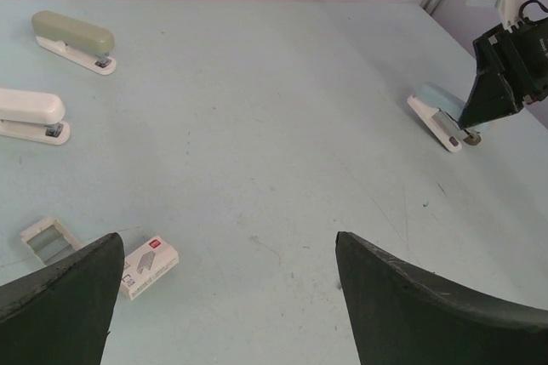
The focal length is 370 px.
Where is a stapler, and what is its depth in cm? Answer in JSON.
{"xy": [79, 41], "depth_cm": 42.7}
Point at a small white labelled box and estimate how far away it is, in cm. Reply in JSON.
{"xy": [152, 259], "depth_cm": 31.6}
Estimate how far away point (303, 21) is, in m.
0.64
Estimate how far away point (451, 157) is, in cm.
52.4
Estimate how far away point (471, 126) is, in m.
0.49
